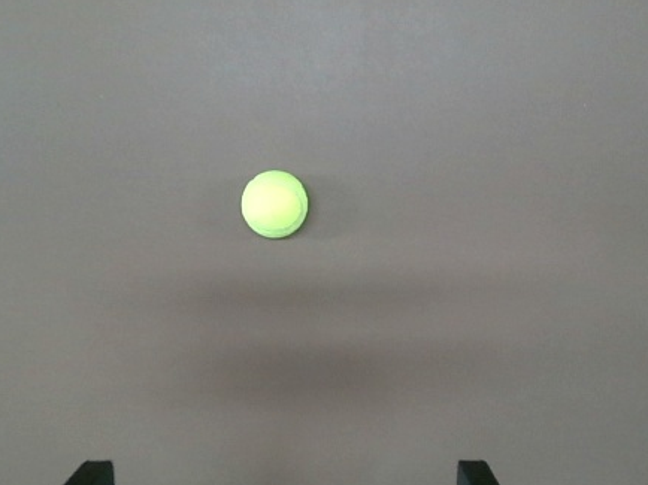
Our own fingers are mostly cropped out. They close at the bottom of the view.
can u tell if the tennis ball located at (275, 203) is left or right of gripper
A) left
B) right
A
